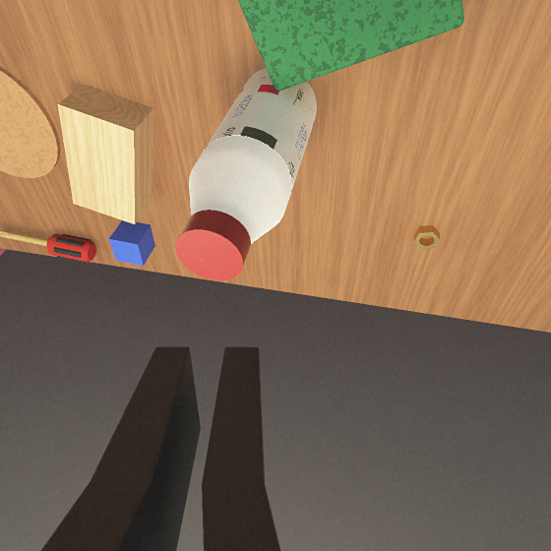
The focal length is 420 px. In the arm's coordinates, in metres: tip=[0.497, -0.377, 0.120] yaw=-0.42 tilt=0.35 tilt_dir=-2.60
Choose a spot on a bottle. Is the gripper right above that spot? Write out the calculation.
Bottle: at (245, 176)
Going straight down, the gripper lands at: (329, 55)
Error right in the picture ≈ -0.025 m
Error up in the picture ≈ -0.025 m
Picture right, in the arm's axes = (cos(yaw), sin(yaw)) = (cos(-0.42), sin(-0.42)) = (0.913, -0.408)
Picture up, in the arm's axes = (-sin(yaw), cos(yaw)) = (0.408, 0.913)
Move = error right * picture right + error up * picture up = -0.025 * (0.913, -0.408) + (-0.025) * (0.408, 0.913) = (-0.033, -0.013) m
Goal = tip + move = (0.497, -0.377) + (-0.033, -0.013) = (0.464, -0.390) m
Distance to move = sqrt((-0.033)^2 + (-0.013)^2) = 0.035 m
Lined up (within 0.02 m)? 0.035 >= 0.02, so no
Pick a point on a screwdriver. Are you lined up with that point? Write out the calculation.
Screwdriver: at (60, 245)
Going straight down, the gripper lands at: (329, 55)
Error right in the picture ≈ -0.243 m
Error up in the picture ≈ -0.192 m
Picture right, in the arm's axes = (cos(yaw), sin(yaw)) = (cos(-0.42), sin(-0.42)) = (0.913, -0.408)
Picture up, in the arm's axes = (-sin(yaw), cos(yaw)) = (0.408, 0.913)
Move = error right * picture right + error up * picture up = -0.243 * (0.913, -0.408) + (-0.192) * (0.408, 0.913) = (-0.300, -0.076) m
Goal = tip + move = (0.497, -0.377) + (-0.300, -0.076) = (0.197, -0.453) m
Distance to move = sqrt((-0.300)^2 + (-0.076)^2) = 0.309 m
Lined up (within 0.02 m)? 0.309 >= 0.02, so no
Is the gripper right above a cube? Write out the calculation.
Cube: at (132, 242)
Going straight down, the gripper lands at: (329, 55)
Error right in the picture ≈ -0.157 m
Error up in the picture ≈ -0.165 m
Picture right, in the arm's axes = (cos(yaw), sin(yaw)) = (cos(-0.42), sin(-0.42)) = (0.913, -0.408)
Picture up, in the arm's axes = (-sin(yaw), cos(yaw)) = (0.408, 0.913)
Move = error right * picture right + error up * picture up = -0.157 * (0.913, -0.408) + (-0.165) * (0.408, 0.913) = (-0.211, -0.087) m
Goal = tip + move = (0.497, -0.377) + (-0.211, -0.087) = (0.286, -0.464) m
Distance to move = sqrt((-0.211)^2 + (-0.087)^2) = 0.228 m
Lined up (within 0.02 m)? 0.228 >= 0.02, so no
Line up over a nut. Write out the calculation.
Nut: at (429, 241)
Going straight down, the gripper lands at: (329, 55)
Error right in the picture ≈ 0.084 m
Error up in the picture ≈ -0.138 m
Picture right, in the arm's axes = (cos(yaw), sin(yaw)) = (cos(-0.42), sin(-0.42)) = (0.913, -0.408)
Picture up, in the arm's axes = (-sin(yaw), cos(yaw)) = (0.408, 0.913)
Move = error right * picture right + error up * picture up = 0.084 * (0.913, -0.408) + (-0.138) * (0.408, 0.913) = (0.020, -0.160) m
Goal = tip + move = (0.497, -0.377) + (0.020, -0.160) = (0.517, -0.537) m
Distance to move = sqrt(0.020^2 + (-0.160)^2) = 0.161 m
Lined up already (within 0.02 m)? 0.161 >= 0.02, so no
